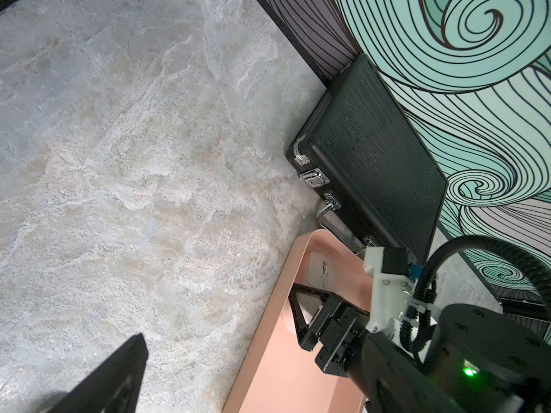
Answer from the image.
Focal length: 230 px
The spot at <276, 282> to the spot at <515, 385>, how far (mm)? About 228 millimeters, straight-line.
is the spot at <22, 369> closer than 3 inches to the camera No
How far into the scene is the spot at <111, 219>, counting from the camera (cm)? It's roughly 22.8 centimeters from the lens.
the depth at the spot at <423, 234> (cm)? Around 41.9 centimeters.
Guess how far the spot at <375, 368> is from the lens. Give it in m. 0.086 meters or so.
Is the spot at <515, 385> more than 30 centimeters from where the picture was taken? No
